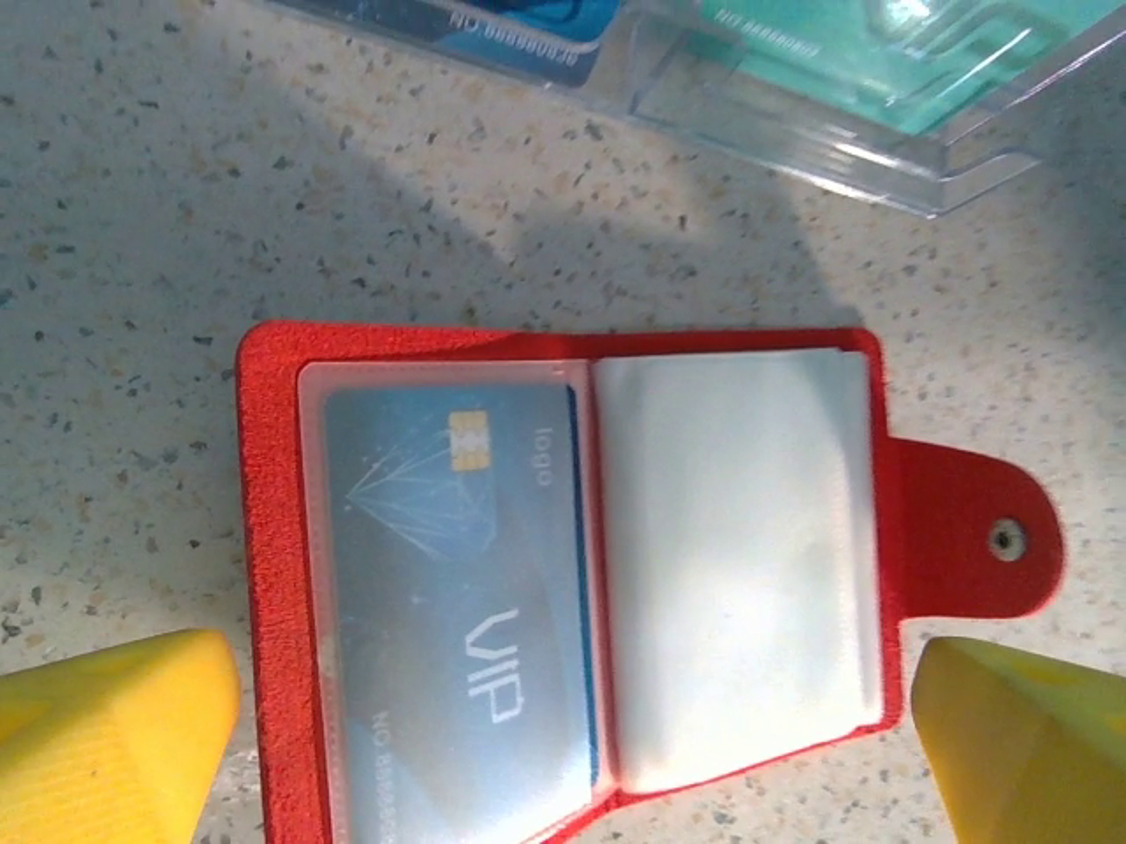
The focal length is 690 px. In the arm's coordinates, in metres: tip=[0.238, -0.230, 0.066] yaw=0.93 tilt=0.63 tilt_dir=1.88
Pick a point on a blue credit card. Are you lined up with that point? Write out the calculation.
Blue credit card: at (449, 582)
Where the gripper would land if lowered vertically: (494, 608)
Error right in the image ≈ -0.009 m
Error up in the image ≈ 0.006 m
Image right, in the arm's axes = (cos(yaw), sin(yaw)) = (cos(0.93), sin(0.93)) = (0.598, 0.802)
Image up, in the arm's axes = (-sin(yaw), cos(yaw)) = (-0.802, 0.598)
Move = error right × image right + error up × image up = -0.009 × (0.598, 0.802) + 0.006 × (-0.802, 0.598) = (-0.010, -0.004) m
Target = tip + move = (0.238, -0.230) + (-0.010, -0.004) = (0.228, -0.234) m
Distance to move = √((-0.010)² + (-0.004)²) = 0.011 m
Lined up (within 0.02 m)? 0.011 < 0.02, so yes
